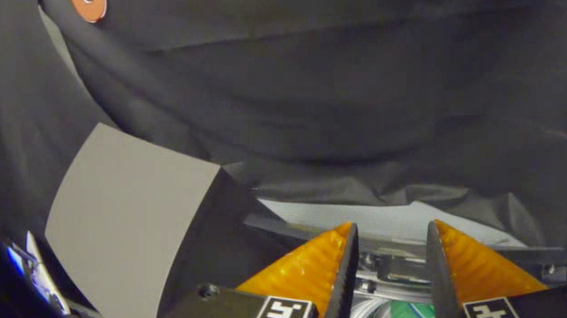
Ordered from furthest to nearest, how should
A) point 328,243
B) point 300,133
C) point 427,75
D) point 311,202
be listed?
point 311,202 > point 300,133 > point 427,75 > point 328,243

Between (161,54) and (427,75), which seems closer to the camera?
(427,75)

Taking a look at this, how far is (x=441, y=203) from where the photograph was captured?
1.014m

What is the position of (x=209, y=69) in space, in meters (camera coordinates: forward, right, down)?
(0.703, -0.205, -0.243)

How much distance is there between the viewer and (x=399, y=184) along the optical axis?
1.032 metres

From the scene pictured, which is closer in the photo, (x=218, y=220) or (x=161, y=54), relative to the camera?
(x=218, y=220)

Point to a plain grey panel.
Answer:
[125, 226]

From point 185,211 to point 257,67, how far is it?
17.81 inches

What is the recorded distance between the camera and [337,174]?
1.187m

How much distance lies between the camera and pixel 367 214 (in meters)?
1.272

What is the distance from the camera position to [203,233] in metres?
0.272

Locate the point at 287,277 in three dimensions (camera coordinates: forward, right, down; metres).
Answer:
(0.107, -0.003, 0.054)

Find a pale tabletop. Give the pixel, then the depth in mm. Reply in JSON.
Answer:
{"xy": [385, 219], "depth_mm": 1225}

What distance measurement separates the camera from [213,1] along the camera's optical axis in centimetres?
46.7

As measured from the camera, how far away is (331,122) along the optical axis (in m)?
0.757

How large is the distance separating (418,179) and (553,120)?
0.562 m

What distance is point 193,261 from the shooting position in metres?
0.257

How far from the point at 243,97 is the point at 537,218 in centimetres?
100.3

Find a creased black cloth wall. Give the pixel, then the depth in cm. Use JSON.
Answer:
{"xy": [428, 81], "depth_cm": 48.8}

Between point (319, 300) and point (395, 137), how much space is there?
706 mm
